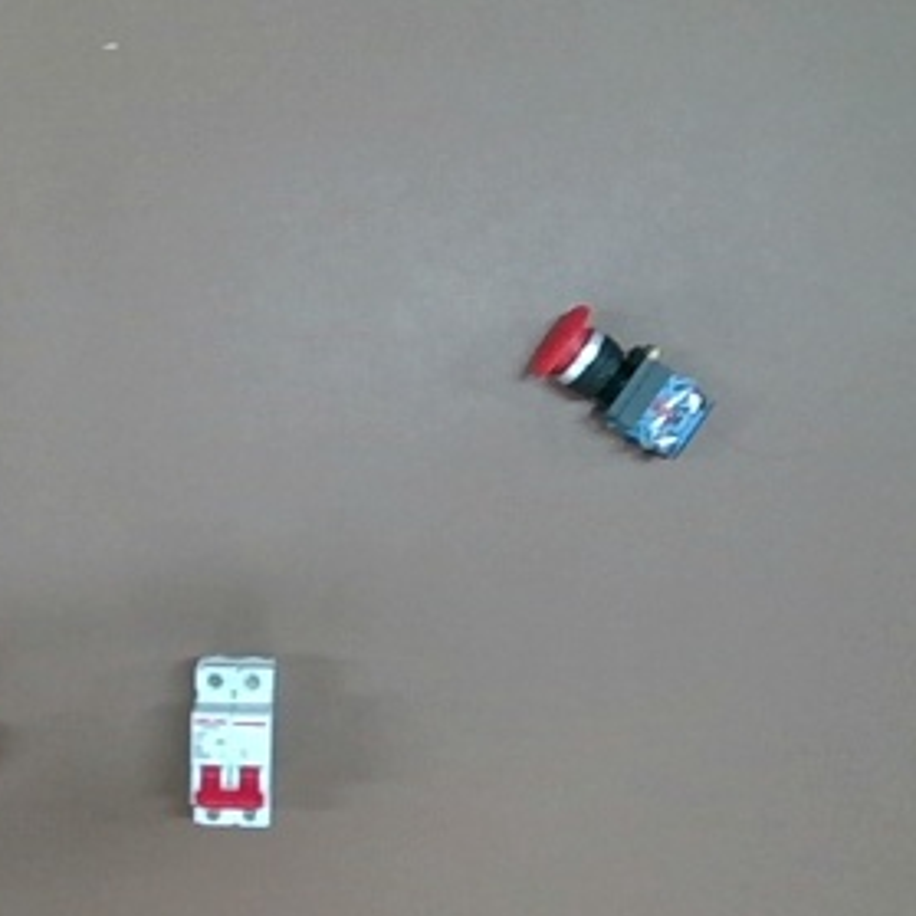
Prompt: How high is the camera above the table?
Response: About 62.2 centimeters.

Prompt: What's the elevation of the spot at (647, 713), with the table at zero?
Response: About 0.0 centimeters.

